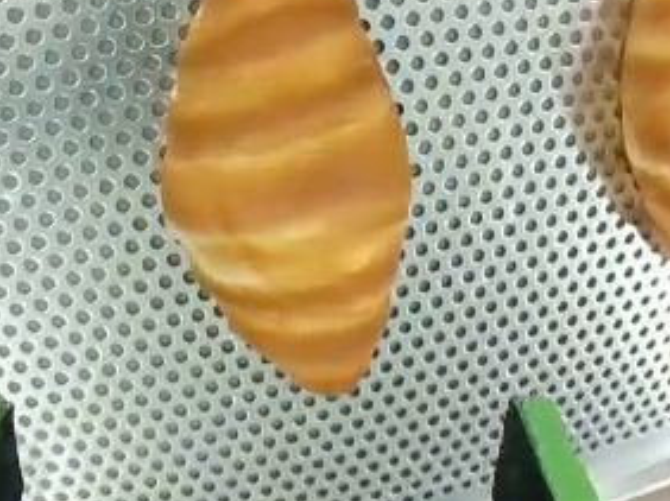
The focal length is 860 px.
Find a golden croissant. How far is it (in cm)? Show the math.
Pixel: (286, 160)
Endpoints: (166, 130), (410, 170)
Size in pixels = sqrt((410 - 166)**2 + (170 - 130)**2) = 247 px
Physical size ~ 6.7 cm
Distance = focal length * physical size / size in pixels = 860 * 6.7 / 247 = 23.3 cm
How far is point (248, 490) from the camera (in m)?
0.301
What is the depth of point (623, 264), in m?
0.299
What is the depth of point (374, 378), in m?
0.295
